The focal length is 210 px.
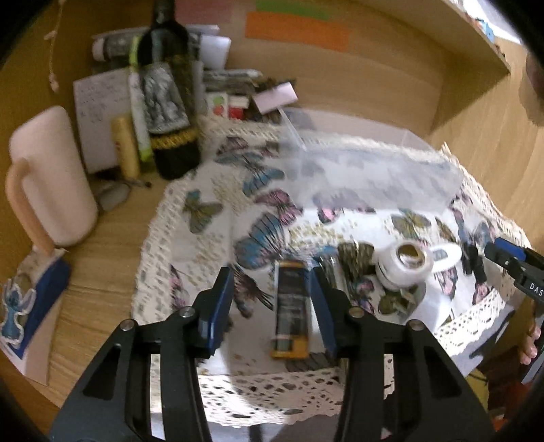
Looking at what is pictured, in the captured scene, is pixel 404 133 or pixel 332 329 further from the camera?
pixel 404 133

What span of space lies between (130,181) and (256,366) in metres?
0.294

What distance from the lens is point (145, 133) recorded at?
241mm

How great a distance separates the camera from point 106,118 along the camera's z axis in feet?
0.674

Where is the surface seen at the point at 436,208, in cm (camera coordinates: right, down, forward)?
(25.1, -1.7, 24.4)

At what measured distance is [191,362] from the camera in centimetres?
5.2

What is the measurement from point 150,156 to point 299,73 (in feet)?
1.055

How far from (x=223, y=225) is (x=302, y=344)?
0.127 meters

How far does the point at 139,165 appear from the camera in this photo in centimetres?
26.3

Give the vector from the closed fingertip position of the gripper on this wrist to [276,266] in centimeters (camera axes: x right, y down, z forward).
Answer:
(0.4, 0.3, 4.0)

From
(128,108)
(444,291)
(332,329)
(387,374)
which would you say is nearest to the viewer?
(332,329)

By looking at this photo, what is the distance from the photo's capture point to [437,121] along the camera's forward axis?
0.399 meters

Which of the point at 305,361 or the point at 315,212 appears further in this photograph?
the point at 315,212

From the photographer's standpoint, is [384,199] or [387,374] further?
[384,199]

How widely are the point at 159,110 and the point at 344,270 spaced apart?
0.840ft

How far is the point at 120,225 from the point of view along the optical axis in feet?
0.646

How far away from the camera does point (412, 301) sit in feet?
0.419

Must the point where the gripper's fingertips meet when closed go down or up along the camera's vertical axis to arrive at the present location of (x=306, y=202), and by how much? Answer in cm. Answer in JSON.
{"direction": "up", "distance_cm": 5.4}

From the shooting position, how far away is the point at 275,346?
0.114 metres

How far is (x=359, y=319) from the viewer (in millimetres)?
67

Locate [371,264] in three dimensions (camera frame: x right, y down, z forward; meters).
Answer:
(0.094, 0.041, 0.176)

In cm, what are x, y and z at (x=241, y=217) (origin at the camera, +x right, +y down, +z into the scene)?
(-2.9, -0.2, 20.7)

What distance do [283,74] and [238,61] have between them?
94 millimetres

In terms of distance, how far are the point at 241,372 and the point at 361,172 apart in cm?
20.3

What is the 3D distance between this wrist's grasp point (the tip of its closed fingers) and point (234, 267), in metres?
0.041

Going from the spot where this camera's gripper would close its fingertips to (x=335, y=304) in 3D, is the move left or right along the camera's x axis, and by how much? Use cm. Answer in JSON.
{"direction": "right", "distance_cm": 2.7}

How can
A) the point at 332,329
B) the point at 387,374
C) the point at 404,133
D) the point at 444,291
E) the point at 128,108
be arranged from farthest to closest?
the point at 404,133 > the point at 128,108 > the point at 444,291 > the point at 387,374 > the point at 332,329
